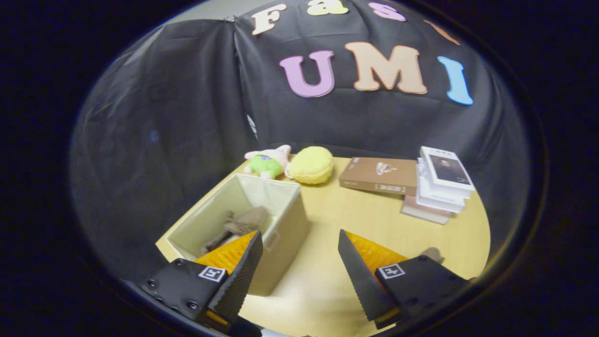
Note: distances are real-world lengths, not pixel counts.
point [308, 154]–point [245, 222] distance: 13.4 inches
measured depth of point [245, 222]: 14.2 inches
point [346, 242] distance to camera: 4.8 inches
